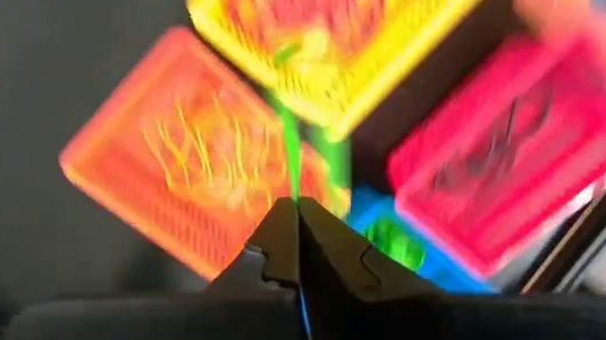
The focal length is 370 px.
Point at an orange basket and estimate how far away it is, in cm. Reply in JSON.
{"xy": [174, 156], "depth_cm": 27.6}
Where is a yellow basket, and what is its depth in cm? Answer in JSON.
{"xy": [333, 82], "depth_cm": 26.2}
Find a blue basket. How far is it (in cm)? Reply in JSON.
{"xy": [376, 205], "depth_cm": 25.8}
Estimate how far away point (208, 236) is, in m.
0.288
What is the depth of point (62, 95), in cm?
25.7
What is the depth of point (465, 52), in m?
0.273
